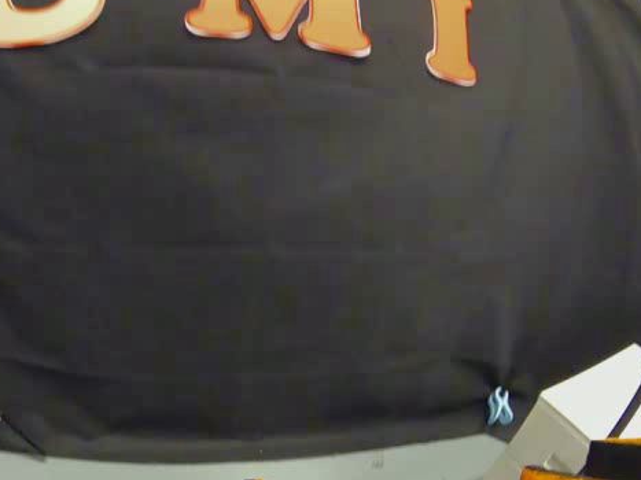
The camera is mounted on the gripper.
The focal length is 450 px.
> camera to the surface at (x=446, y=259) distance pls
The distance from the camera to the surface at (x=446, y=259) is 976 millimetres.
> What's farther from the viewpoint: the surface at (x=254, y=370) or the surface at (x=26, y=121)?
Of the surface at (x=254, y=370) and the surface at (x=26, y=121), the one farther from the camera is the surface at (x=254, y=370).
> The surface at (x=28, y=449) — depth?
In this image, the depth of the surface at (x=28, y=449) is roughly 811 millimetres.
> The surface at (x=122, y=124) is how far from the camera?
Looking through the camera, the surface at (x=122, y=124) is about 651 millimetres away.
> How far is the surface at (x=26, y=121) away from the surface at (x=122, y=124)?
The actual distance between the surface at (x=26, y=121) and the surface at (x=122, y=124) is close to 166 millimetres.
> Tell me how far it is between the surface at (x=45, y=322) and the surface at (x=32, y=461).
Between the surface at (x=45, y=322) and the surface at (x=32, y=461), the distance is 486 millimetres.
